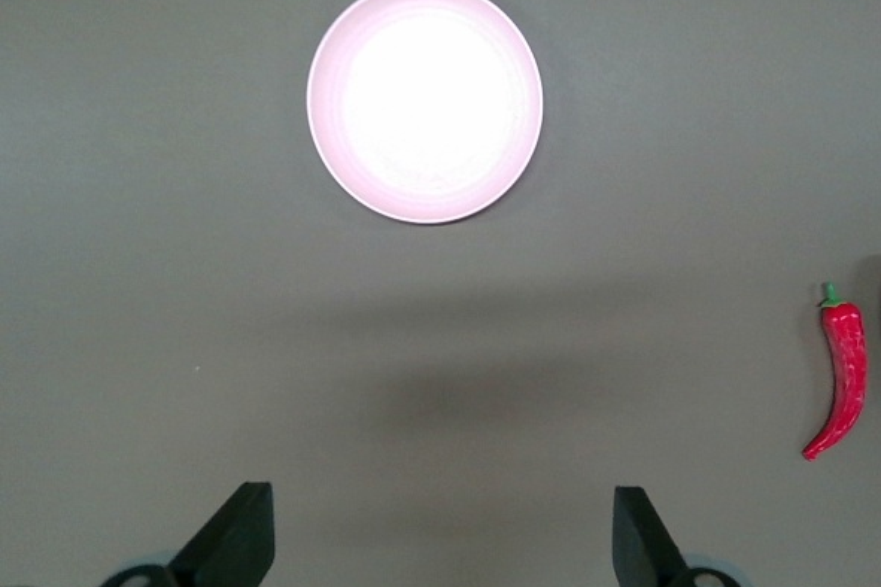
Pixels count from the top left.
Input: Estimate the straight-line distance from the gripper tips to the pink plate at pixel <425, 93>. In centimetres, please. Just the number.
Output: 40.0
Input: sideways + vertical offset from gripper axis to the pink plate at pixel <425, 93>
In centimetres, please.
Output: left by 3.8 and up by 19.2
